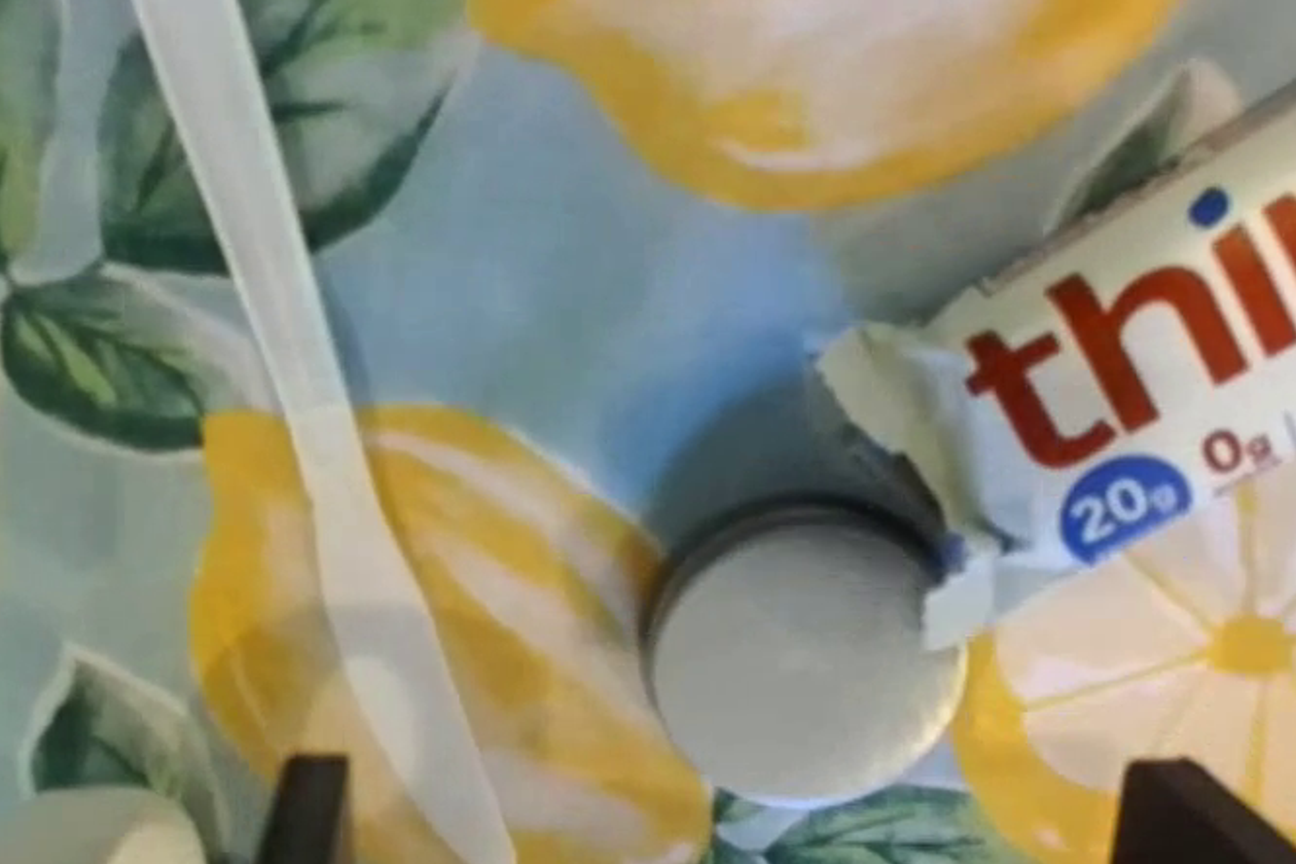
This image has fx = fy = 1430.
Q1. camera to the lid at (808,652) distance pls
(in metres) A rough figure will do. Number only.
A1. 0.20

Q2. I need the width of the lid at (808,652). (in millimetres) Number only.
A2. 39

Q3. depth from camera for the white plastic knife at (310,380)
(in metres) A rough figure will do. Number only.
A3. 0.19

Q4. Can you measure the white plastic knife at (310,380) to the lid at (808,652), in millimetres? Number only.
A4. 77

